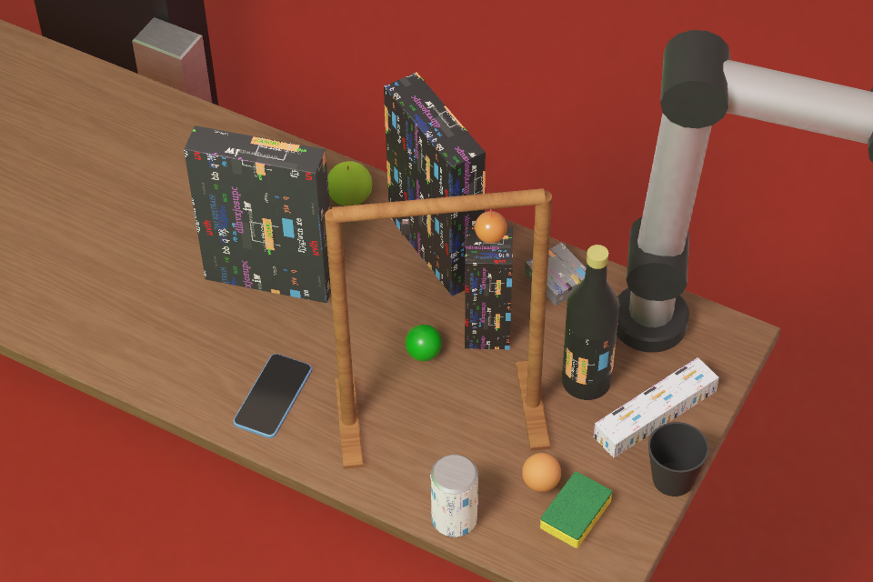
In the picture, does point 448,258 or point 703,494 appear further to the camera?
point 703,494

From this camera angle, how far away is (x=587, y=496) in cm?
270.3

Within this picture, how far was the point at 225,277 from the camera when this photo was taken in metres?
2.981

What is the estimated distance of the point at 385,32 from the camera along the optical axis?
4.648m

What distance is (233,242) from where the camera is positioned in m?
2.905

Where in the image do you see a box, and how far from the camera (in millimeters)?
(432, 171), 2814 millimeters

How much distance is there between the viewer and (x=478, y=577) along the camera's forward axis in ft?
12.062

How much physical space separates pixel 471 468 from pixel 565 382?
0.943ft

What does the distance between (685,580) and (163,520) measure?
1.043m

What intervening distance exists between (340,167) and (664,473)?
766 mm

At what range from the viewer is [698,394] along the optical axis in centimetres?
281.7

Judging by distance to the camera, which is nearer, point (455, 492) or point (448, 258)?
point (455, 492)

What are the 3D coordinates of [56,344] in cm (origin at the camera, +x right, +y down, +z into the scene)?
(-59.0, 8.3, 292.0)

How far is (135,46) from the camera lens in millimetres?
3851

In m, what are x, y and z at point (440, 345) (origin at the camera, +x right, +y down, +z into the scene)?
(0.006, 0.083, 2.869)

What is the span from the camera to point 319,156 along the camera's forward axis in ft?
9.021

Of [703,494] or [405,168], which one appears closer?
[405,168]

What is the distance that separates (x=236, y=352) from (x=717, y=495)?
50.59 inches
